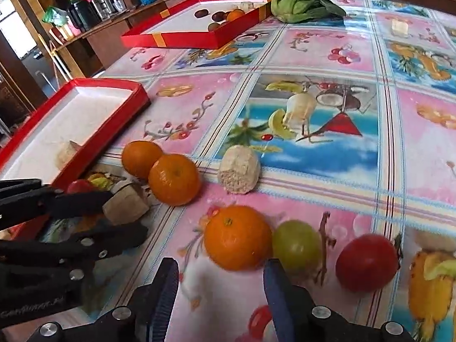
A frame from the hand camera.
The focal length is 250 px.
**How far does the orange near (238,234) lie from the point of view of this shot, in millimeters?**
122 millimeters.

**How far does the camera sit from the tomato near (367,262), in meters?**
0.099 meters.

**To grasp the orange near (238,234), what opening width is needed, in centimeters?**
3.5 centimeters.

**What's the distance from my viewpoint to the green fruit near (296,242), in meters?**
0.119 meters.

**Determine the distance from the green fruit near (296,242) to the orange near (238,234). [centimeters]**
2.8 centimeters.

